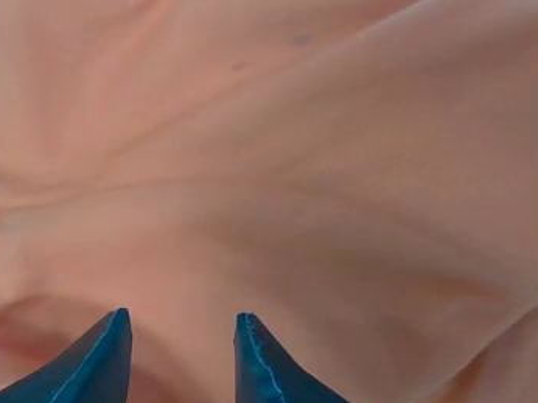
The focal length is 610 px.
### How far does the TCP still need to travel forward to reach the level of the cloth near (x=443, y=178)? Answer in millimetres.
33 millimetres

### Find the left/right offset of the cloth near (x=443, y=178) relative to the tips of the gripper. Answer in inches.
2.6 inches right

